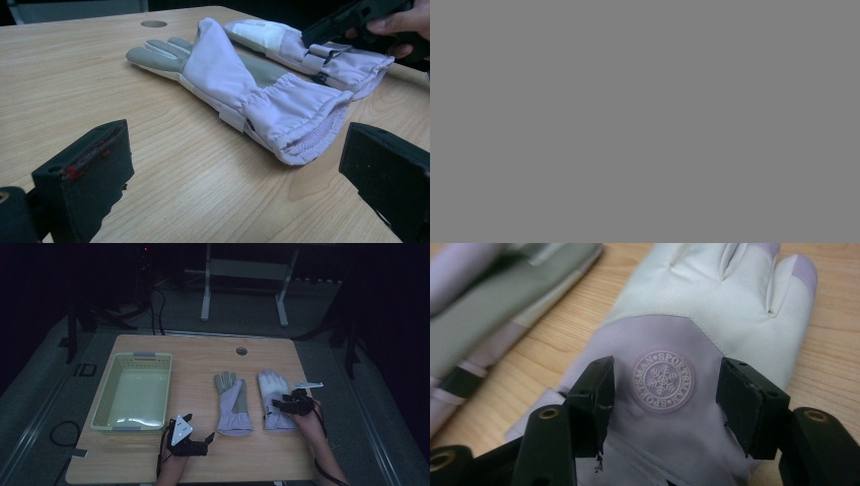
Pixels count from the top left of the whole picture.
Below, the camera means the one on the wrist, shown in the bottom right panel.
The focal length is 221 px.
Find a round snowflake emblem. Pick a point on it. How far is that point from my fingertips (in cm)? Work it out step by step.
Where the fingertips would meet: pixel (661, 377), depth: about 11.2 cm
Round snowflake emblem: pixel (662, 381), depth: about 9.4 cm
Forward = object depth - fingertip depth = 9.4 - 11.2 = -1.8 cm
Right of the fingertips: about -0.1 cm
Down from the fingertips: about 0.1 cm
Total distance = sqrt(forward^2 + right^2 + down^2) = sqrt((-1.8)^2 + (-0.1)^2 + 0.1^2) = 1.8 cm
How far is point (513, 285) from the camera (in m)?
0.153
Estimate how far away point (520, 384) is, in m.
0.151
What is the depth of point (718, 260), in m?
0.112
